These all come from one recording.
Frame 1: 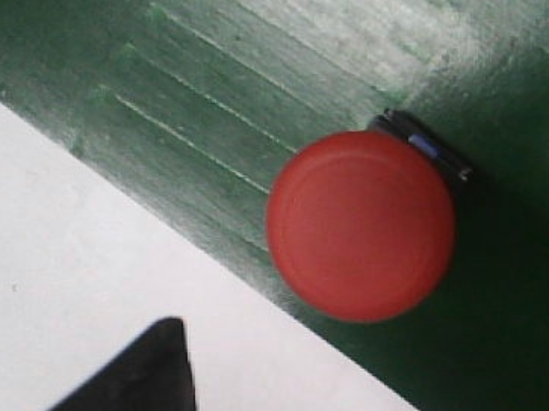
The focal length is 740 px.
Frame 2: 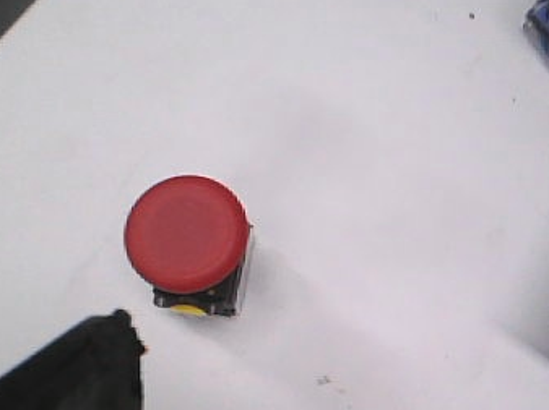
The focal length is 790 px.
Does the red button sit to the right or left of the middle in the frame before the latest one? Right
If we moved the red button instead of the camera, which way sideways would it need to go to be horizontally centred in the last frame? Right
